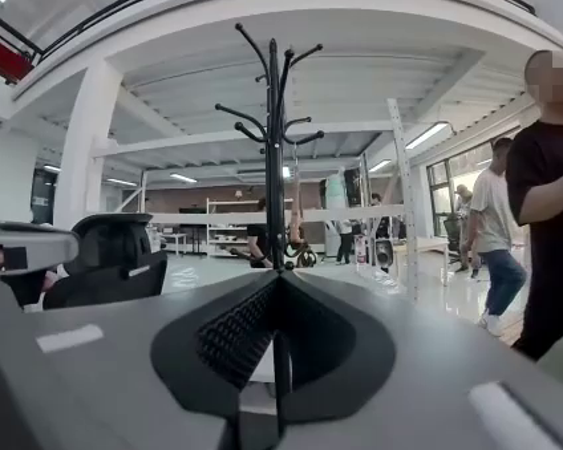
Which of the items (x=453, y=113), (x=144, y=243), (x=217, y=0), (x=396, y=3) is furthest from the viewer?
(x=453, y=113)

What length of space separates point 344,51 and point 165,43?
1.520m

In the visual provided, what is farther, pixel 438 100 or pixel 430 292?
pixel 430 292

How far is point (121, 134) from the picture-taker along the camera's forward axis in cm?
276.9

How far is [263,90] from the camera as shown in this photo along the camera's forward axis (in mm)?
1964

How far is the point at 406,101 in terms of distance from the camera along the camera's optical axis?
7.008 feet

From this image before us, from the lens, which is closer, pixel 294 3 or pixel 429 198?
pixel 294 3

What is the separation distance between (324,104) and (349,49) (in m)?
0.993

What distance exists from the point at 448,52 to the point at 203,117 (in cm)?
317.5

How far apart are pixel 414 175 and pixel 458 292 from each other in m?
3.036

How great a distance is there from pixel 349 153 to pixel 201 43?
1356 millimetres

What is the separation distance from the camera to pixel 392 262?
305.4cm

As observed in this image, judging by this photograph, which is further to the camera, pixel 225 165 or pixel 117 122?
pixel 117 122

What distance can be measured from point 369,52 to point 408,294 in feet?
6.467

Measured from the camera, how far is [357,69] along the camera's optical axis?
5.129 feet

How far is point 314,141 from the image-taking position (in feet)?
3.572

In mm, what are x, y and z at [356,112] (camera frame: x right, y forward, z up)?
(1115, 2497, 1608)

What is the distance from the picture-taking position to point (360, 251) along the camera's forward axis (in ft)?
4.487

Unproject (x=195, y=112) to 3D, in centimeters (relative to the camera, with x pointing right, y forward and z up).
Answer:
(-122.4, 236.9, 151.7)

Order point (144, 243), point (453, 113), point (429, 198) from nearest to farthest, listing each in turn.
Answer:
point (144, 243), point (453, 113), point (429, 198)

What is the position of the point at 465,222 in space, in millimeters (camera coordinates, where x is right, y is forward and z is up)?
(3321, 2927, -139)

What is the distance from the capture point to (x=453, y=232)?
3535 millimetres

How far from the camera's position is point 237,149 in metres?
1.150
